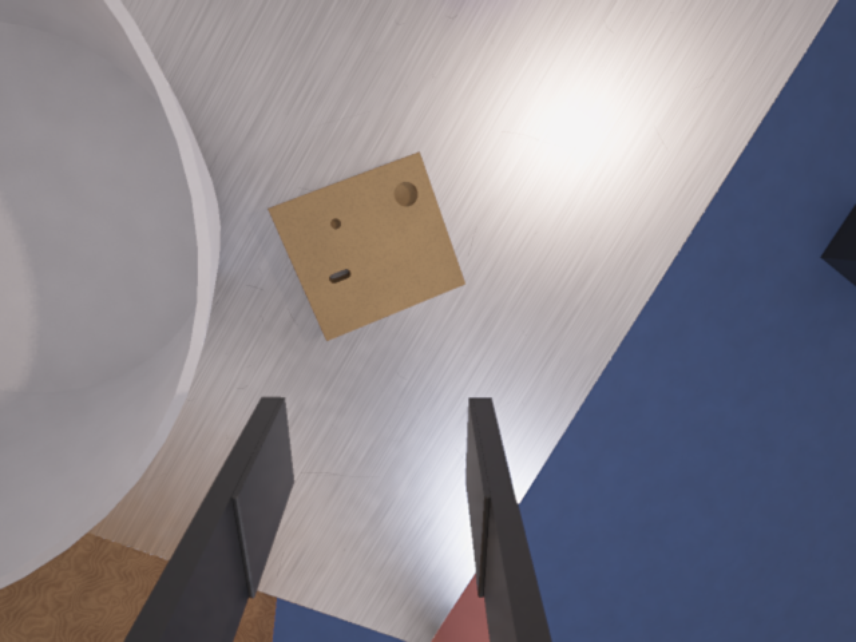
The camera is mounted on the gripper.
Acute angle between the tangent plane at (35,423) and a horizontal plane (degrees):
81
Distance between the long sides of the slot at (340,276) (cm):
0.5
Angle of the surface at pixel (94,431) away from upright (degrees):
9
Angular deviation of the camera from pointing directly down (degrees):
17
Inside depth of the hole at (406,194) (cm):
0.5
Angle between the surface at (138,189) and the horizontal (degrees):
0
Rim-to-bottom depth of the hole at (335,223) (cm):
0.4
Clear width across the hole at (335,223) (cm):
0.5
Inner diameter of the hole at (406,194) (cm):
1.3
